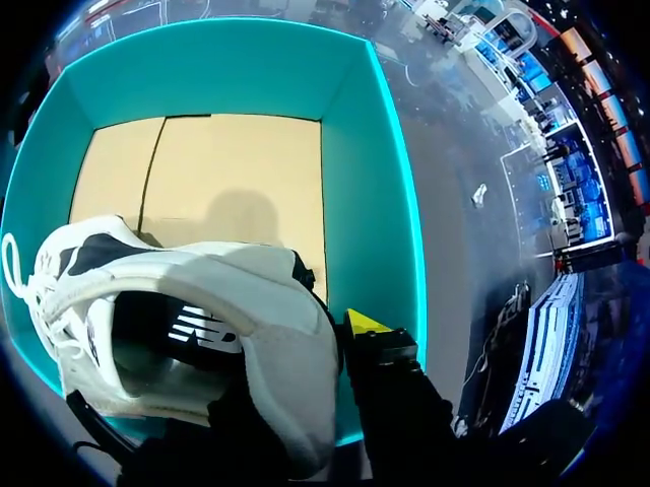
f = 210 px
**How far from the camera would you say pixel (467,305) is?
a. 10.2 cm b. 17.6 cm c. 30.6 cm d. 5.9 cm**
c

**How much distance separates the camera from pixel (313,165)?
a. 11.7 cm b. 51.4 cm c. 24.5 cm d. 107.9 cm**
c

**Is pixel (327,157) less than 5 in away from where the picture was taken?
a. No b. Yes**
a

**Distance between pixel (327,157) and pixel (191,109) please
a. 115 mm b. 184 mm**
b

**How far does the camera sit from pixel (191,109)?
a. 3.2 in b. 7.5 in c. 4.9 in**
b

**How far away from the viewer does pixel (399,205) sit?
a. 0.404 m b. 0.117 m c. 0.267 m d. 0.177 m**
b

